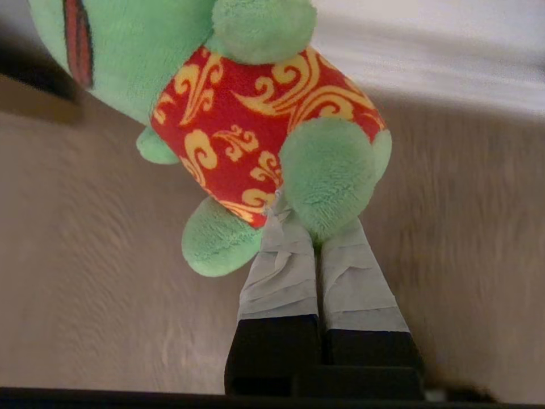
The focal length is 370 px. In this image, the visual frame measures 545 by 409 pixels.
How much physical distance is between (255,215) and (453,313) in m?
0.855

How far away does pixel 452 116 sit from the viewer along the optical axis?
79.6 cm

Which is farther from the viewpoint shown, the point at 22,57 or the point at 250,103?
the point at 22,57

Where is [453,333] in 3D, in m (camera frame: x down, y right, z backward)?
(0.293, 0.412, -0.854)

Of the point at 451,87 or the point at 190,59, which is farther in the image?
the point at 451,87

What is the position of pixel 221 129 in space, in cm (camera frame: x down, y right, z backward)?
(-2.4, -1.7, -11.9)

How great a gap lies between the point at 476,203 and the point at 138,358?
783 millimetres

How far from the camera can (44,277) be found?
0.688m

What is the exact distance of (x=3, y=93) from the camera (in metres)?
0.428

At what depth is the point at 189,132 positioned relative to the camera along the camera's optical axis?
12.4cm

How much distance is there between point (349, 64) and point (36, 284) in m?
0.699

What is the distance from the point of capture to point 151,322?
0.734 meters

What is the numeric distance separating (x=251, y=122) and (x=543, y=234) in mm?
981

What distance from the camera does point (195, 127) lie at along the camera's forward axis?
0.401 ft

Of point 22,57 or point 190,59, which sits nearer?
point 190,59

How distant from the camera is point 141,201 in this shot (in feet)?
2.317

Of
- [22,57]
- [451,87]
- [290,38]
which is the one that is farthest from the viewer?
[451,87]

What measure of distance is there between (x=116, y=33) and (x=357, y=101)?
0.076 metres

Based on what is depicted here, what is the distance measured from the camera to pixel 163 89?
0.121 meters

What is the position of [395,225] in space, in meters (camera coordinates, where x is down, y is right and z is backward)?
(0.043, 0.259, -0.802)

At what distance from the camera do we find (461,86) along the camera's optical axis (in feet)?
2.368

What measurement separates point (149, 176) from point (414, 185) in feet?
1.769

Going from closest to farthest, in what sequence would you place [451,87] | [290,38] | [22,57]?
[290,38], [22,57], [451,87]
